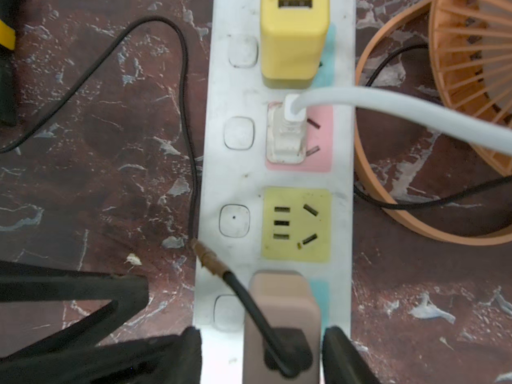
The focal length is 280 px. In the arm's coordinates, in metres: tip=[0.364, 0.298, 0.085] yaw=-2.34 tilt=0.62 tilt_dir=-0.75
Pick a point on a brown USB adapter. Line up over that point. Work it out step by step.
Brown USB adapter: pixel (280, 311)
Going straight down, the gripper lands at: (263, 341)
Error right in the picture ~ 0.005 m
Error up in the picture ~ 0.011 m
Picture right, in the arm's axes = (cos(yaw), sin(yaw)) = (cos(-2.34), sin(-2.34)) = (-0.696, -0.718)
Picture up, in the arm's axes = (-sin(yaw), cos(yaw)) = (0.718, -0.696)
Move = error right * picture right + error up * picture up = 0.005 * (-0.696, -0.718) + 0.011 * (0.718, -0.696) = (0.004, -0.011) m
Goal = tip + move = (0.364, 0.298) + (0.004, -0.011) = (0.368, 0.287) m
Length of the move = sqrt(0.004**2 + (-0.011)**2) = 0.012 m
Lined up to begin with (within 0.02 m)? 0.012 < 0.02, so yes
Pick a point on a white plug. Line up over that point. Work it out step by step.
White plug: pixel (288, 134)
Going straight down, the gripper lands at: (263, 341)
Error right in the picture ~ 0.010 m
Error up in the picture ~ 0.074 m
Picture right, in the arm's axes = (cos(yaw), sin(yaw)) = (cos(-2.34), sin(-2.34)) = (-0.696, -0.718)
Picture up, in the arm's axes = (-sin(yaw), cos(yaw)) = (0.718, -0.696)
Move = error right * picture right + error up * picture up = 0.010 * (-0.696, -0.718) + 0.074 * (0.718, -0.696) = (0.046, -0.059) m
Goal = tip + move = (0.364, 0.298) + (0.046, -0.059) = (0.410, 0.239) m
Length of the move = sqrt(0.046**2 + (-0.059)**2) = 0.075 m
Lined up to begin with (within 0.02 m)? 0.075 >= 0.02, so no
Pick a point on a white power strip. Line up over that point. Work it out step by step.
White power strip: pixel (213, 180)
Going straight down, the gripper lands at: (263, 341)
Error right in the picture ~ -0.027 m
Error up in the picture ~ 0.059 m
Picture right, in the arm's axes = (cos(yaw), sin(yaw)) = (cos(-2.34), sin(-2.34)) = (-0.696, -0.718)
Picture up, in the arm's axes = (-sin(yaw), cos(yaw)) = (0.718, -0.696)
Move = error right * picture right + error up * picture up = -0.027 * (-0.696, -0.718) + 0.059 * (0.718, -0.696) = (0.061, -0.022) m
Goal = tip + move = (0.364, 0.298) + (0.061, -0.022) = (0.425, 0.276) m
Length of the move = sqrt(0.061**2 + (-0.022)**2) = 0.065 m
Lined up to begin with (within 0.02 m)? 0.065 >= 0.02, so no
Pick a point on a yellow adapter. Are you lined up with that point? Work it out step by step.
Yellow adapter: pixel (293, 28)
Going straight down, the gripper lands at: (263, 341)
Error right in the picture ~ 0.010 m
Error up in the picture ~ 0.103 m
Picture right, in the arm's axes = (cos(yaw), sin(yaw)) = (cos(-2.34), sin(-2.34)) = (-0.696, -0.718)
Picture up, in the arm's axes = (-sin(yaw), cos(yaw)) = (0.718, -0.696)
Move = error right * picture right + error up * picture up = 0.010 * (-0.696, -0.718) + 0.103 * (0.718, -0.696) = (0.067, -0.079) m
Goal = tip + move = (0.364, 0.298) + (0.067, -0.079) = (0.431, 0.219) m
Length of the move = sqrt(0.067**2 + (-0.079)**2) = 0.104 m
Lined up (within 0.02 m)? 0.104 >= 0.02, so no
